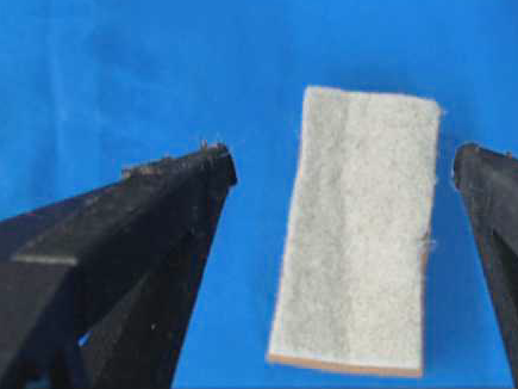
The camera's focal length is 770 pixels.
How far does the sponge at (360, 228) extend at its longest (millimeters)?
approx. 111 millimeters

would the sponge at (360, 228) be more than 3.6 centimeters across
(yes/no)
yes

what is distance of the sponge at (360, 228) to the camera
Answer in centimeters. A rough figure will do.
approx. 30 centimeters

